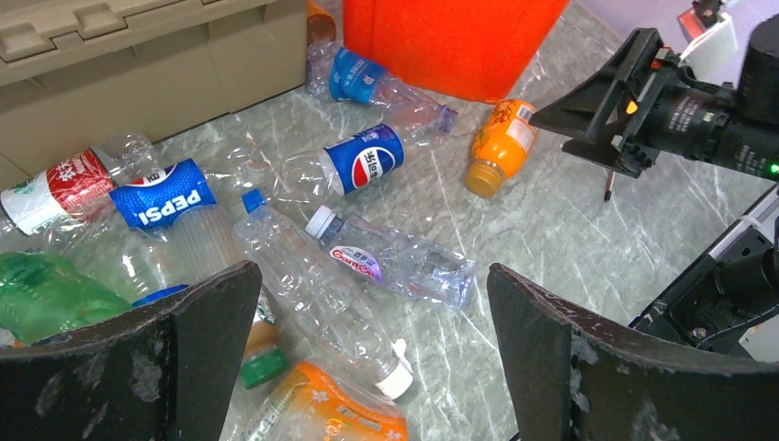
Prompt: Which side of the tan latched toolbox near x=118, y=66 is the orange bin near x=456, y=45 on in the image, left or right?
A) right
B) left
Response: A

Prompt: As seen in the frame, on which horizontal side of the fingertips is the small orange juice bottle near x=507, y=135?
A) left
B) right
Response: B

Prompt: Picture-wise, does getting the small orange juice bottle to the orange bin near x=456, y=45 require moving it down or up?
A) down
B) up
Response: B

